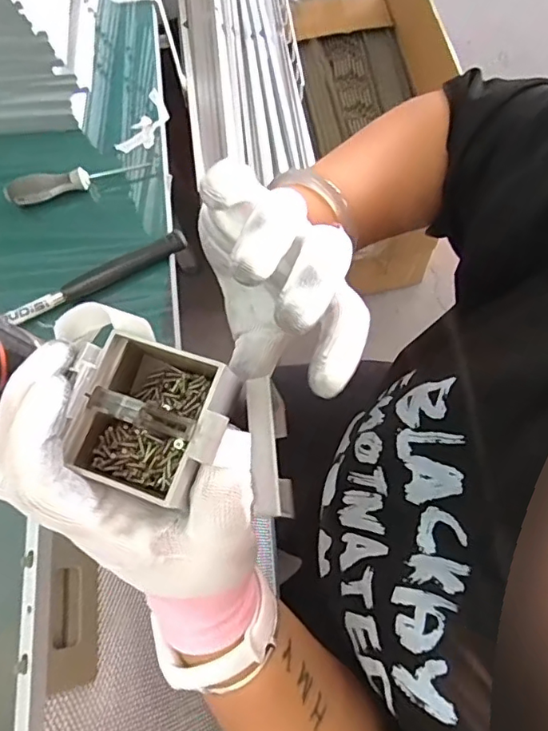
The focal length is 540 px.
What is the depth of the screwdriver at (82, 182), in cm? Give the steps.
Edges: (5, 197), (151, 164)
Actual size parallel to the image plane ≈ 16.5 cm
Size in the image = √((151 − 5)² + (197 − 164)²) = 150 px
Distance from the camera = focal length × actual size ÷ size in the image = 540 × 16.5 ÷ 150 = 59.4 cm
